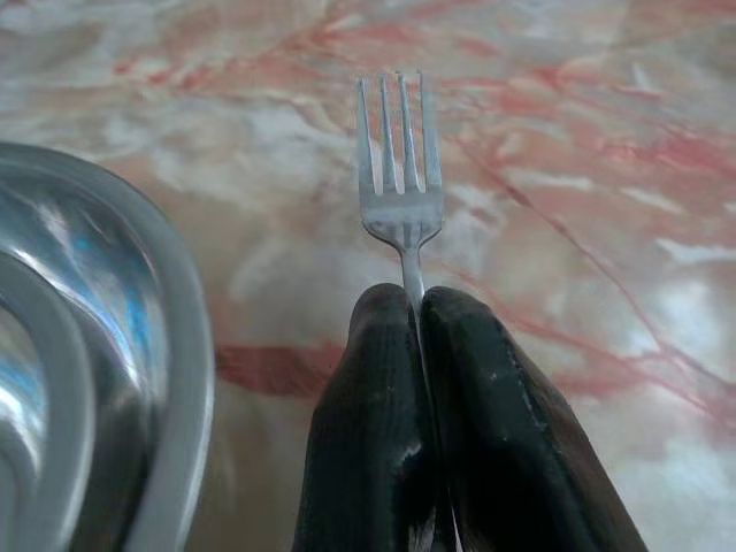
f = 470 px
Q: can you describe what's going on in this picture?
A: two black gripper fingers are holding a silver fork by its handle, with the tines pointing away from the camera. shiny round metal dishware sits at the left edge. it's all over a pale surface with reddish marbling.
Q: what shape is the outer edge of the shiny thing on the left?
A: it's curved, like part of a circle.
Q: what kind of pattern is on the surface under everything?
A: marbled, with reddish veins
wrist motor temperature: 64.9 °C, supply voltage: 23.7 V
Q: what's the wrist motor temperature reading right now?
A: the wrist motor is at 64.9 °C.
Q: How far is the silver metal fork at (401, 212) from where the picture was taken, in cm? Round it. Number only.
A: 13
